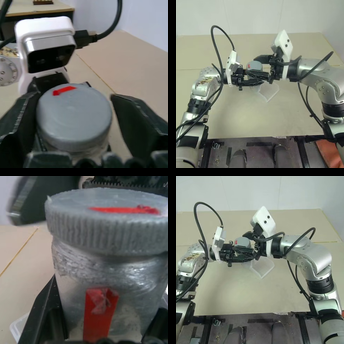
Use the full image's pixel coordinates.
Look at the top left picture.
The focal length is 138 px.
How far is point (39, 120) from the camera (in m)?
0.08
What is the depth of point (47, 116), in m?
0.08
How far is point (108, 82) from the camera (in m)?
0.45
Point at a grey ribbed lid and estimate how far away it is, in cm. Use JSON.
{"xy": [73, 112], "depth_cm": 8.6}
